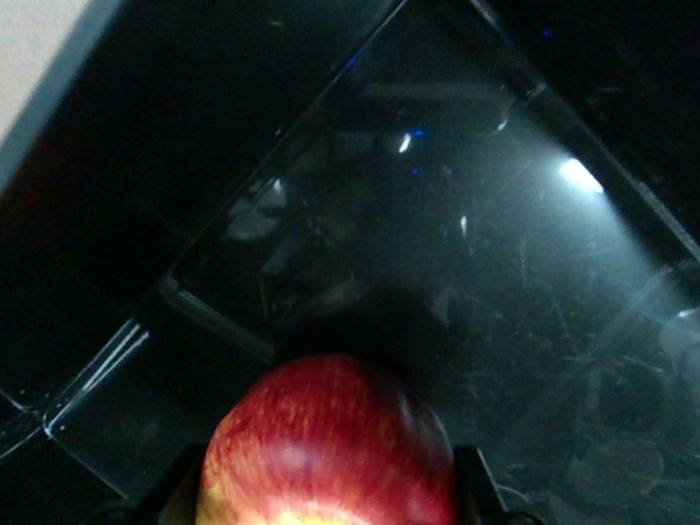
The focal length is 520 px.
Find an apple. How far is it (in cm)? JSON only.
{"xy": [327, 505], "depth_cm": 12.0}
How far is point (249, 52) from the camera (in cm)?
9.9
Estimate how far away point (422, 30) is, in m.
0.143
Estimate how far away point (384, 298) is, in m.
0.171
